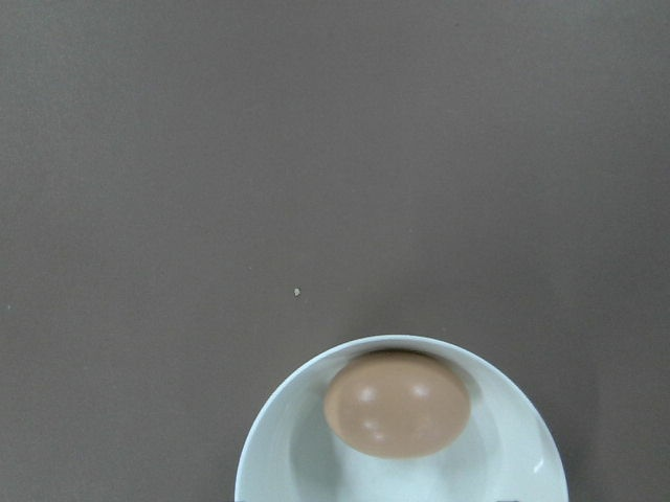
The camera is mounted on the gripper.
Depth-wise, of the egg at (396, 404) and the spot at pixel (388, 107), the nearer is the egg at (396, 404).
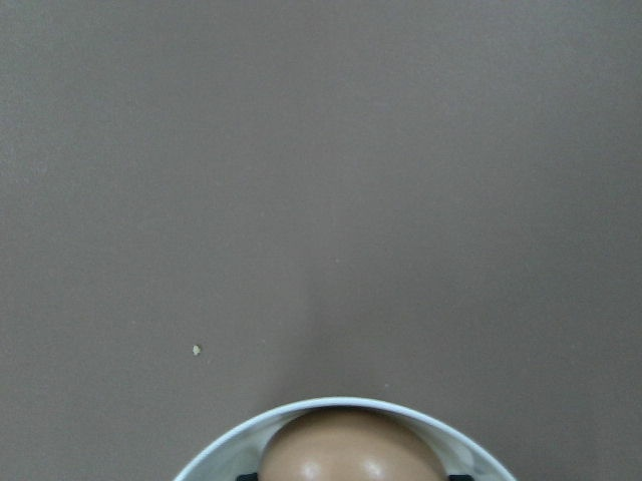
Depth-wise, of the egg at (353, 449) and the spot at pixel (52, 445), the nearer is the egg at (353, 449).
